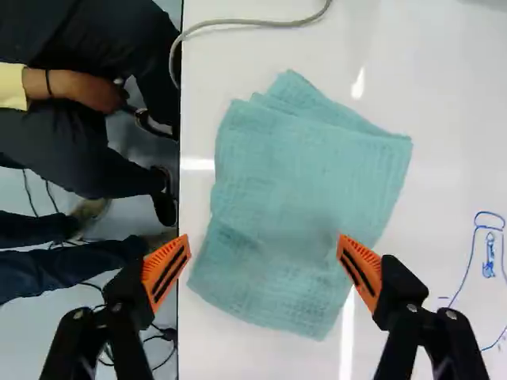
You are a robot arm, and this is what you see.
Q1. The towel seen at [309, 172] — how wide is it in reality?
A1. 17.3 centimetres

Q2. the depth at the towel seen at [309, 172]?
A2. 18.9 centimetres

